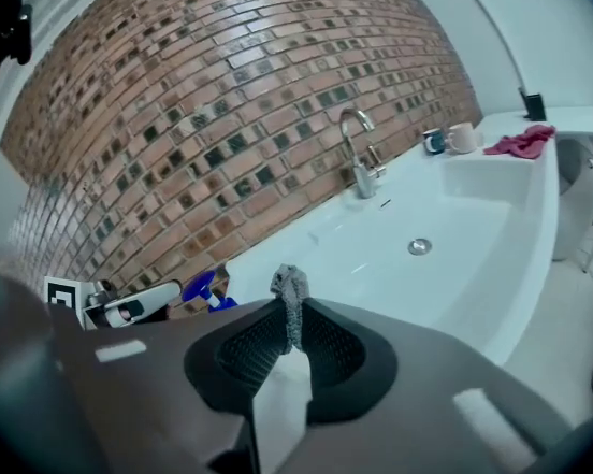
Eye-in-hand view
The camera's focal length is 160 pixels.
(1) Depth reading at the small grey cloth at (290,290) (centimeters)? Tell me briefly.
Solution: The camera sees the small grey cloth at (290,290) at a depth of 11.0 cm.
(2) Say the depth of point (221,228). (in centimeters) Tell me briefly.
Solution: Seen from the camera, point (221,228) lies at a depth of 47.3 cm.
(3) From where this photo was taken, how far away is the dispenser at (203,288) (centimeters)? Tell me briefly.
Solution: Along the camera's viewing axis, the dispenser at (203,288) is 12.3 cm out.
